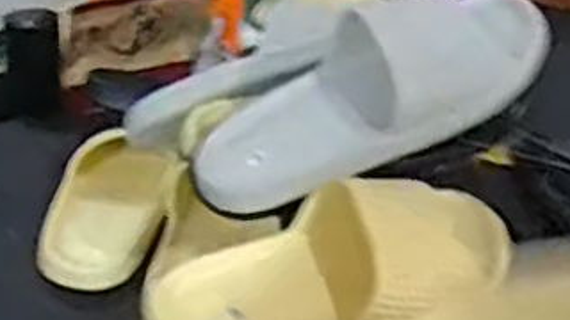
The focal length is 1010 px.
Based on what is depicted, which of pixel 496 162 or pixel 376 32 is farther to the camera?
pixel 496 162

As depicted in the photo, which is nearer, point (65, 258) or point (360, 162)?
point (360, 162)

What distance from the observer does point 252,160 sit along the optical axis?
714 mm

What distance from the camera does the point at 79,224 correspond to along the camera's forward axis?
81.5 centimetres

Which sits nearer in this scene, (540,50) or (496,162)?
(540,50)

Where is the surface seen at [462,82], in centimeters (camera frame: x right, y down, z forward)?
(11.7, -5.2, 69.1)

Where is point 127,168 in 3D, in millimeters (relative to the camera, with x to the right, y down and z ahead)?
(-141, 7, 897)

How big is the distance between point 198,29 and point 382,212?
0.491m

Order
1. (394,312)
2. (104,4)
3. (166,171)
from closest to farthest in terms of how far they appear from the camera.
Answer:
(394,312)
(166,171)
(104,4)

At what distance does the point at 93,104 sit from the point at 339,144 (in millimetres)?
429

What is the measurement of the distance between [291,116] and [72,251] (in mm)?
218

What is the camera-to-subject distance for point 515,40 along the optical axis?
0.704 metres

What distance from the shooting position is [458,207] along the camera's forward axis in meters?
0.744

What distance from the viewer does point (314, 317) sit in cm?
70.7

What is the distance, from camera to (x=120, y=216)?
0.827m

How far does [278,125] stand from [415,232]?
0.120 m

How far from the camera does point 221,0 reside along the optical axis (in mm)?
1125

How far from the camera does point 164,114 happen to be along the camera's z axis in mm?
839

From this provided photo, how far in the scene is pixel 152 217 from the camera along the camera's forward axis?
831 millimetres

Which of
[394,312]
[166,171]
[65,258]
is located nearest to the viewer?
[394,312]

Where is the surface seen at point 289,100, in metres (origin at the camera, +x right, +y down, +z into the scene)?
(0.003, -0.043, 0.727)

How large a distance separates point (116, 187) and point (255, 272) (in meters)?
0.238

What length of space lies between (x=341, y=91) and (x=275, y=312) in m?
0.161
